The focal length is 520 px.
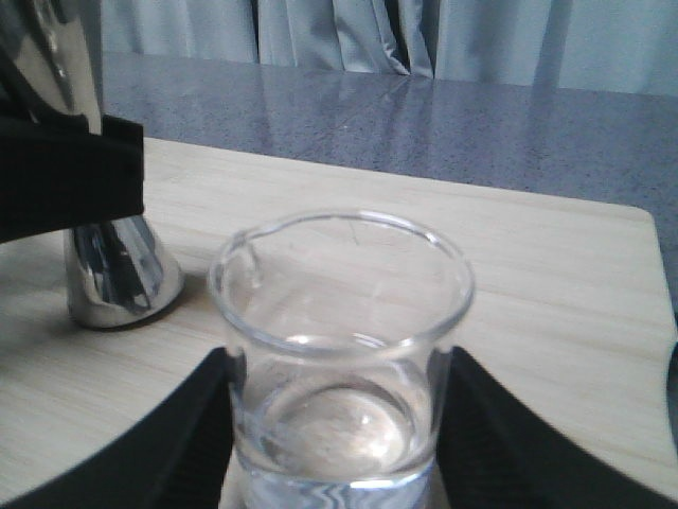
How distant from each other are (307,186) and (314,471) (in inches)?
7.10

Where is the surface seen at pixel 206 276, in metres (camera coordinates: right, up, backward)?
(-0.054, -0.013, -0.203)

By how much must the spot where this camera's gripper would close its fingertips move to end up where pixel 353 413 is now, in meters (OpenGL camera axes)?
(0.002, -0.011, -0.015)

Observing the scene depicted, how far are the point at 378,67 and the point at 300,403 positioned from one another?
543 millimetres

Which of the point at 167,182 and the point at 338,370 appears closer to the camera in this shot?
the point at 338,370

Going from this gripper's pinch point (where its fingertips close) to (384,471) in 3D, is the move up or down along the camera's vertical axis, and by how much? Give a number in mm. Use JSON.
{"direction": "down", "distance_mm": 22}

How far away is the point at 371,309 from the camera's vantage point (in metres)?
0.18

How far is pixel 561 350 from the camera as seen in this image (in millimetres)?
162

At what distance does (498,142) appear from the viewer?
15.55 inches

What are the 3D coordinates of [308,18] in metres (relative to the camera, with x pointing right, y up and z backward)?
(-0.040, 0.263, -0.611)

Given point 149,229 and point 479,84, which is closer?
point 149,229

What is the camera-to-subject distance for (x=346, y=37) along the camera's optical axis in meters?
0.62

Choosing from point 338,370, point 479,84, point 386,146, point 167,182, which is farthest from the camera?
point 479,84

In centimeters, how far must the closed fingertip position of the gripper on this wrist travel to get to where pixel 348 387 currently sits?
1.3

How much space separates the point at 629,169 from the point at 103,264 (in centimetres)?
32.3

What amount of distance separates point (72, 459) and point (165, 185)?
0.18m

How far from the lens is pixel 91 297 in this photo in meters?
0.17

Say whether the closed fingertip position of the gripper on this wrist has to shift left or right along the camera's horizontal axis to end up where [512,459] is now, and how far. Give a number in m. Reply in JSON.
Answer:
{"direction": "right", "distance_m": 0.023}

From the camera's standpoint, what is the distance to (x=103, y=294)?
17.5 cm

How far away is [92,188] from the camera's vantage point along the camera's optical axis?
155 mm

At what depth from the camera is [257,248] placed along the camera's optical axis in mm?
218

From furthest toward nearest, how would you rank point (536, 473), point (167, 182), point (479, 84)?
point (479, 84) → point (167, 182) → point (536, 473)

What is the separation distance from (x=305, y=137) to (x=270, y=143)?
0.098ft

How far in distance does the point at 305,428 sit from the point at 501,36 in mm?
540

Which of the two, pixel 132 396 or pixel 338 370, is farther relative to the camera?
pixel 132 396

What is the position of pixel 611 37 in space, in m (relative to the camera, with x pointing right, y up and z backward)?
(0.269, 0.206, -0.524)

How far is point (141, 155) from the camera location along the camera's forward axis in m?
0.17
